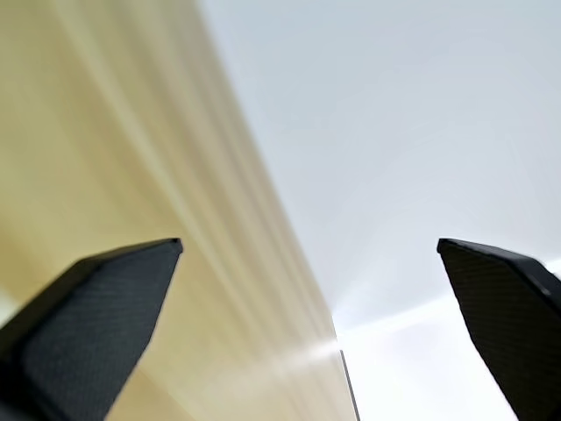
How far away from the viewer does the point at [492, 313] sit in centimetres? No need to be exact. Number only.
Answer: 7
Quick one: depth of the point at [477, 269] in centimetres? No need to be exact. Number only.
Answer: 8
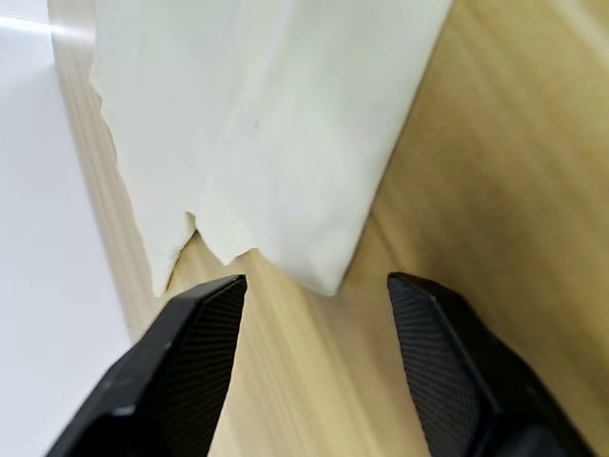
How far away from the viewer does the point at [455, 129] sit in centimetres? No need to be exact. Number only.
Answer: 8
Quick one: depth of the point at [475, 38] in centimetres? No need to be exact. Number only.
Answer: 7
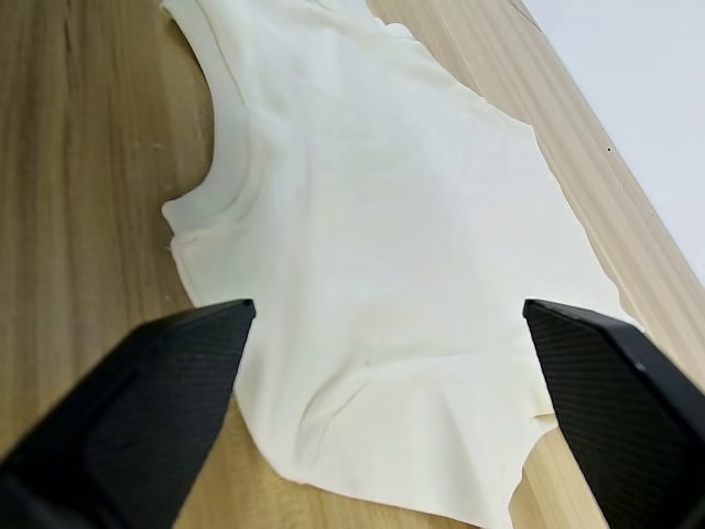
How far away from the viewer does the point at [380, 471] sit in centimetres? No need to be exact. Number only.
Answer: 17
Quick one: depth of the point at [138, 466] in centimetres? No need to be exact. Number only.
Answer: 6
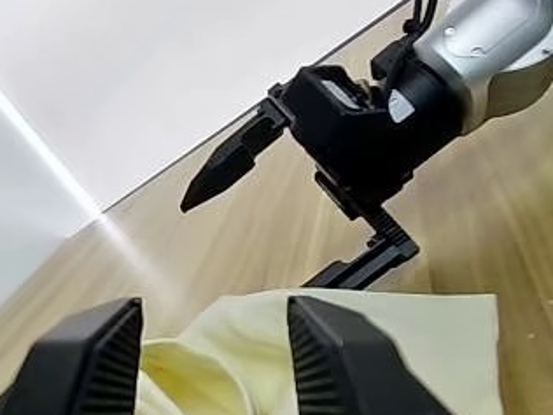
How far away from the viewer does the point at [284, 7] sit in centimetres? No need to be exact. Number only.
Answer: 83
Quick one: depth of the point at [14, 401] in centimetres? No need to be exact. Number only.
Answer: 6
